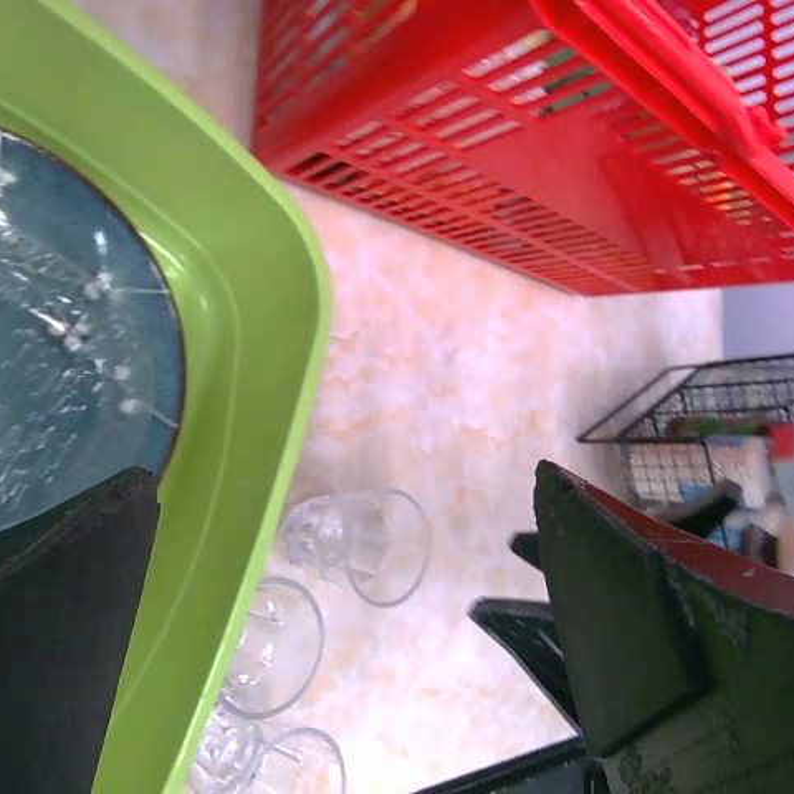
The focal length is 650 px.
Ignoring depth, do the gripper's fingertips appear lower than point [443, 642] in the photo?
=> no
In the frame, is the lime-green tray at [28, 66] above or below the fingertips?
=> above
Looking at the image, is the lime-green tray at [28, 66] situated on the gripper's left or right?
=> left
